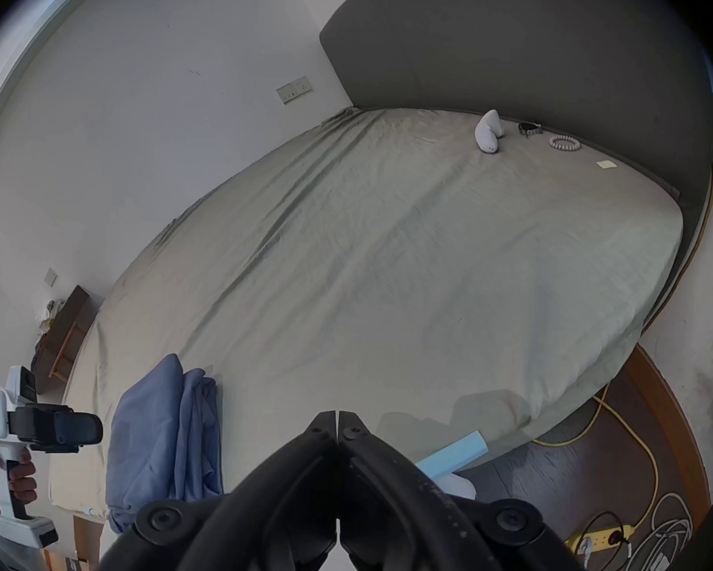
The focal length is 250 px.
**Which is the more faraway one, pixel (428,99) or pixel (191,300)?**
Pixel (428,99).

**From the camera's point of view, is pixel (399,331) more than 30 centimeters away?**
Nope.

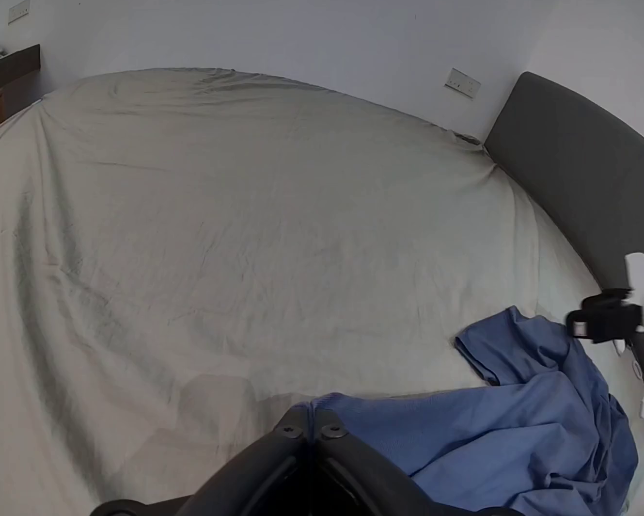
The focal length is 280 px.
**Which is the more faraway one, pixel (450,69) or pixel (466,209)?**
Pixel (450,69).

**From the camera's point of view, is pixel (433,451) more than 12 centimeters away?**
Yep.

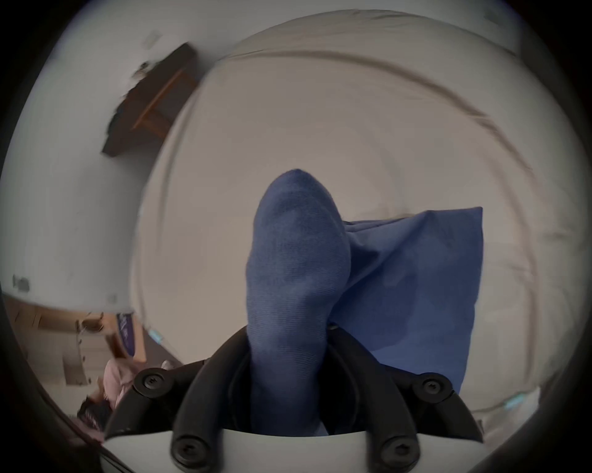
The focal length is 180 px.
**Which is the more faraway one, pixel (234,227) or pixel (368,135)?**
Pixel (234,227).

**From the camera's point of view, is pixel (343,172) more than 15 centimeters away?**
Yep.

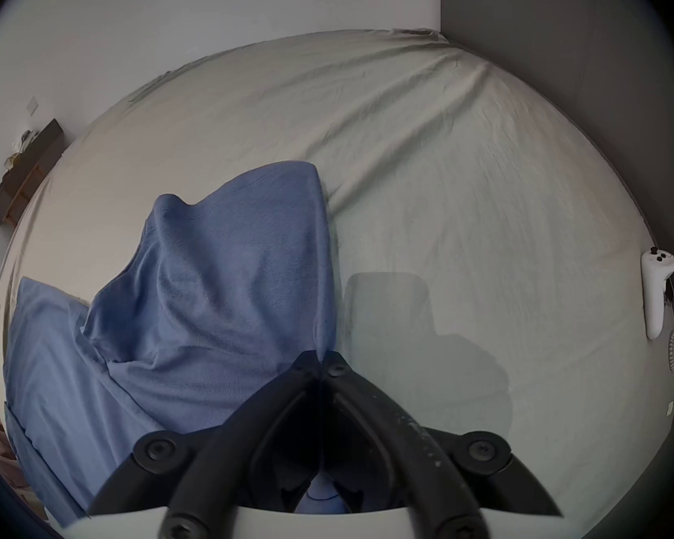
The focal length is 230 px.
**Which is the more faraway one, pixel (320,192) or pixel (312,99)?**
Pixel (312,99).

**From the camera's point of view, is pixel (366,272) more than 30 centimeters away?**
Nope.

